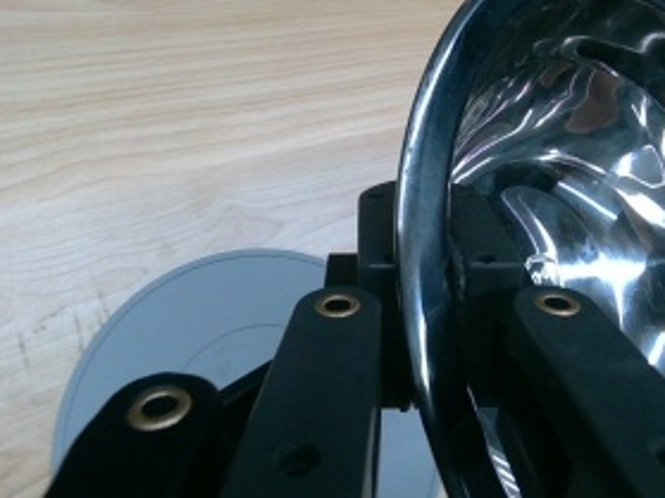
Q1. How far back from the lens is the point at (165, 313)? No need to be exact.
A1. 0.24 meters

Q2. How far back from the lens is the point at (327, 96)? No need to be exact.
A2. 0.31 meters

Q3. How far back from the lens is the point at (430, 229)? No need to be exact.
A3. 0.08 meters

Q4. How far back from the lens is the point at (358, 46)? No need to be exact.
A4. 0.33 meters

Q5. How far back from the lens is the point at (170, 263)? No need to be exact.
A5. 0.25 meters

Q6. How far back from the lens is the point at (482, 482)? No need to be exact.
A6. 0.08 meters

